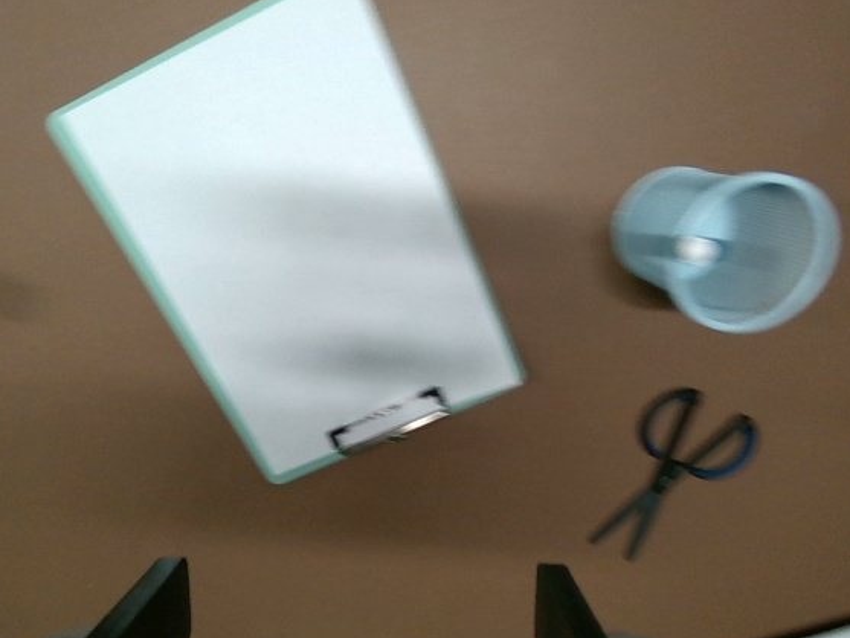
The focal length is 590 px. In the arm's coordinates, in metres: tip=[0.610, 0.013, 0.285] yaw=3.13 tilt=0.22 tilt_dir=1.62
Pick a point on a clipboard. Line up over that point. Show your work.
Clipboard: at (281, 222)
Going straight down, the gripper lands at: (382, 316)
Offset right in the image ≈ -0.070 m
Offset up in the image ≈ 0.069 m
Image right, in the arm's axes = (cos(yaw), sin(yaw)) = (cos(3.13), sin(3.13)) = (-1.000, 0.012)
Image up, in the arm's axes = (-sin(yaw), cos(yaw)) = (-0.012, -1.000)
Move = offset right × image right + offset up × image up = -0.070 × (-1.000, 0.012) + 0.069 × (-0.012, -1.000) = (0.069, -0.070) m
Goal = tip + move = (0.610, 0.013) + (0.069, -0.070) = (0.679, -0.057) m
Length of the move = √(0.069² + (-0.070)²) = 0.098 m
Lined up to begin with (within 0.02 m)? 0.098 ≥ 0.02, so no
